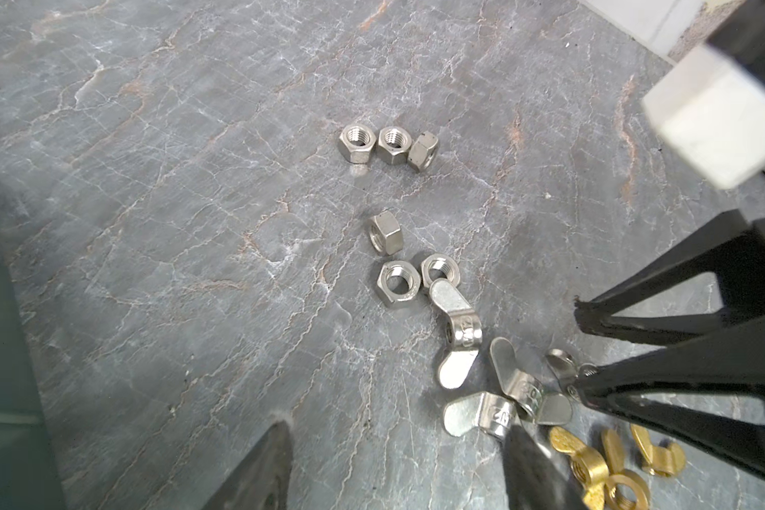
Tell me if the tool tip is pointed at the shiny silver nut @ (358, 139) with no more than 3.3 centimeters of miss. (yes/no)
No.
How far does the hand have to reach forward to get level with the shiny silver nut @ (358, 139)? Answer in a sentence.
The remaining forward travel before the fingers are even with the shiny silver nut @ (358, 139) is 18.4 centimeters.
